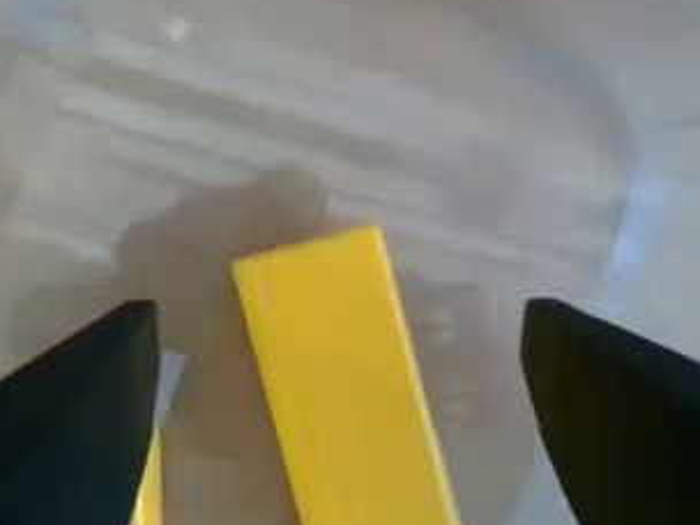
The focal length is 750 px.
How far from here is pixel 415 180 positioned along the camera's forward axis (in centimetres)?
13.3

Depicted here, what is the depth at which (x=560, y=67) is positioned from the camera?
13.6 cm

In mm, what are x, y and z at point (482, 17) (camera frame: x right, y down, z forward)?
(24, -45, 134)

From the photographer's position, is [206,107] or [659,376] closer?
[659,376]

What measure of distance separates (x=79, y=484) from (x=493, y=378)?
0.269 ft

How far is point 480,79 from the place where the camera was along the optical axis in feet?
0.441

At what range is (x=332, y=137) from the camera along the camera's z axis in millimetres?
131

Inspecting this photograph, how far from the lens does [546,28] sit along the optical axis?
0.136 m

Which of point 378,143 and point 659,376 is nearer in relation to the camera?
point 659,376

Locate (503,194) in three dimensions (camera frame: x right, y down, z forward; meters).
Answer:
(0.027, -0.012, 0.135)

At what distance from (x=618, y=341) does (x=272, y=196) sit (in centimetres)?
6.2

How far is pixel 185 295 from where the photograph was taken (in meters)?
0.129

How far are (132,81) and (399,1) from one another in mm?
50

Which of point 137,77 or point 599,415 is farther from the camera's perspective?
point 137,77

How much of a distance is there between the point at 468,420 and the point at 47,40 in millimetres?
101

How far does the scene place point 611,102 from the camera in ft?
0.451

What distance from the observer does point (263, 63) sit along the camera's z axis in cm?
12.8

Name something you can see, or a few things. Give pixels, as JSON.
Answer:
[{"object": "long yellow block", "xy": [346, 427]}]
